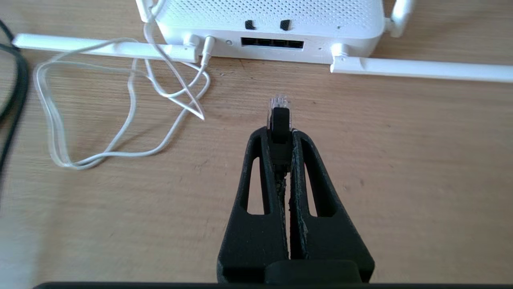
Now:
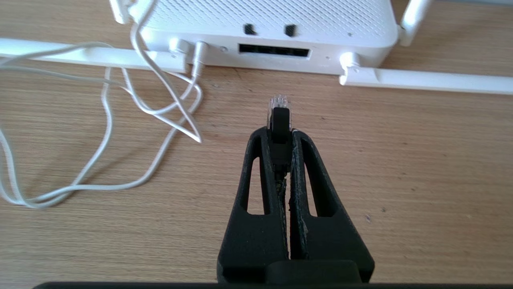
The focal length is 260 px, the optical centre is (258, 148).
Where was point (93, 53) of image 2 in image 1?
[122, 47]
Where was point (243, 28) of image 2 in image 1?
[244, 24]
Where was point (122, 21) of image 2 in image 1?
[146, 20]
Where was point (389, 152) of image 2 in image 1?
[372, 133]
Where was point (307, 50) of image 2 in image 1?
[302, 42]
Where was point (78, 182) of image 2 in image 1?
[109, 150]
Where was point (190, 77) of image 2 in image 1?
[200, 66]
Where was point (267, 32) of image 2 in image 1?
[265, 27]
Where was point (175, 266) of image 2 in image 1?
[181, 218]
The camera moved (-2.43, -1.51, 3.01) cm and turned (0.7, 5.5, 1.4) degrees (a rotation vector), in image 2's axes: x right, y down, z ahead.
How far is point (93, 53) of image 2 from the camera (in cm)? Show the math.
Match in image 1: (122, 47)
Lens distortion: small
With the camera's turn undone = (122, 47) rotated by (-0.7, -5.5, -1.4) degrees = (87, 49)
Shift in x = 87 - 93 = -6 px, too small to triangulate
Depth by eye ≈ 18.5 cm
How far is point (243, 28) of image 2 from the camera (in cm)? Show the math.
Match in image 1: (244, 24)
Lens distortion: small
With the camera's turn undone = (244, 24) rotated by (-0.7, -5.5, -1.4) degrees = (216, 27)
Shift in x = 216 - 243 = -27 px
Pixels from centre = 216 - 258 = -42 px
Depth = (focal length × move right - pixels from centre × move ahead) / shift = (260 × (-2.43) - (-42) × 3.01) / (-27) = (-631.8 - (-126.42)) / (-27) = -505.38 / (-27) = 18.7 cm
